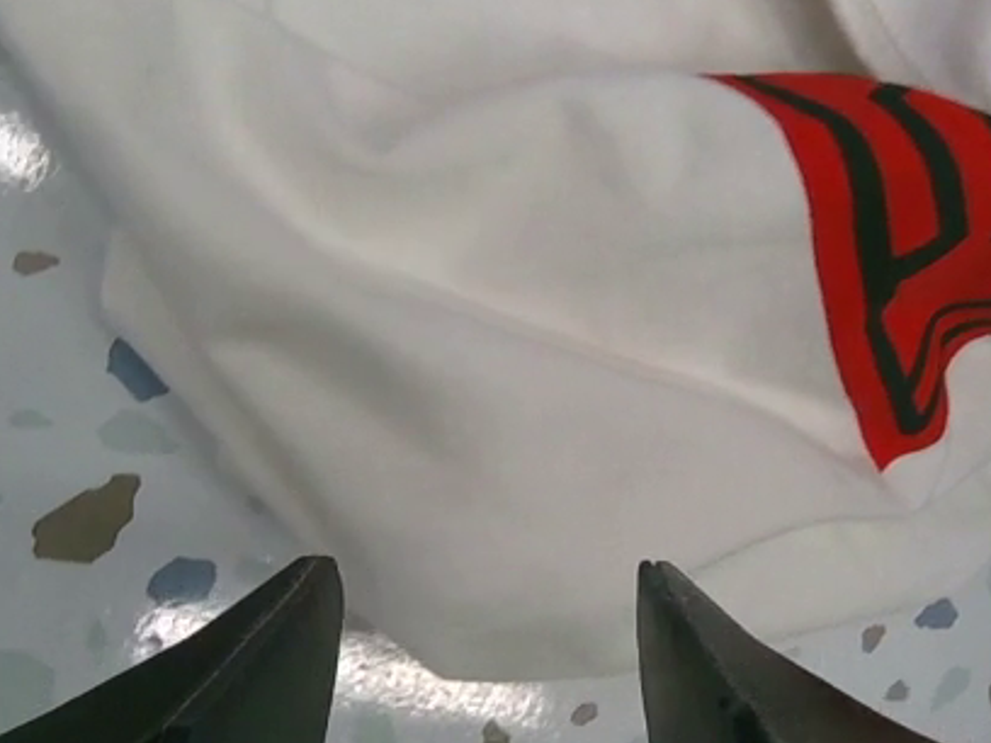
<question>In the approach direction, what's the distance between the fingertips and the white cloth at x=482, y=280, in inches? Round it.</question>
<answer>4 inches</answer>
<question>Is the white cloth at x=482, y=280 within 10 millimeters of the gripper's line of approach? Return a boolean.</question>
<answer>False</answer>
